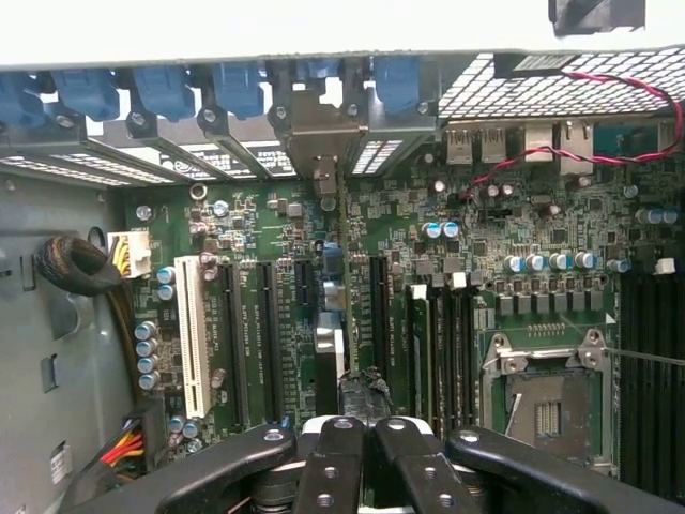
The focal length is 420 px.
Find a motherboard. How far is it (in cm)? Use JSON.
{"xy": [424, 286], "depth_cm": 22.0}
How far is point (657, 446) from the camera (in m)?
0.246
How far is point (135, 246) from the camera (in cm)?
21.2
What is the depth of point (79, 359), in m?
0.193
